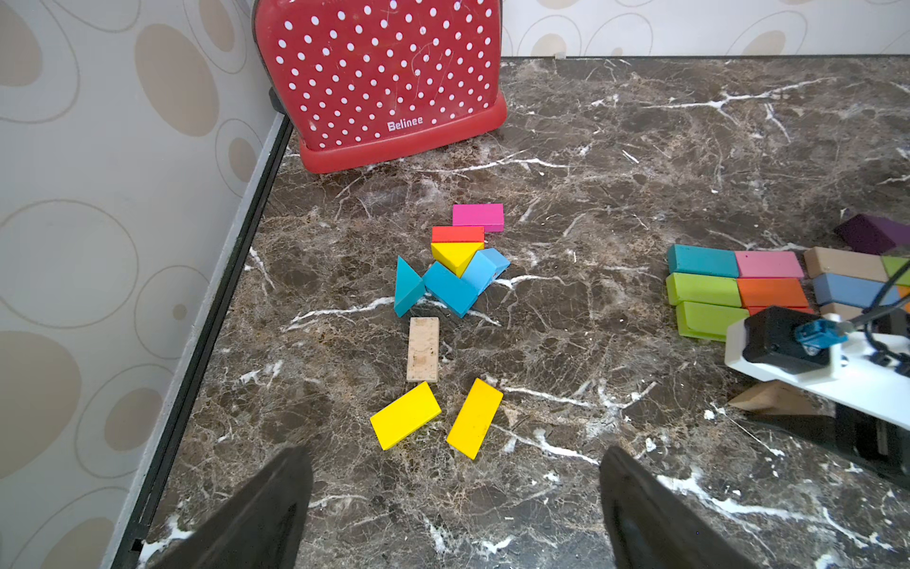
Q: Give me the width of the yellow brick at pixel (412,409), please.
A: About 1.2 in
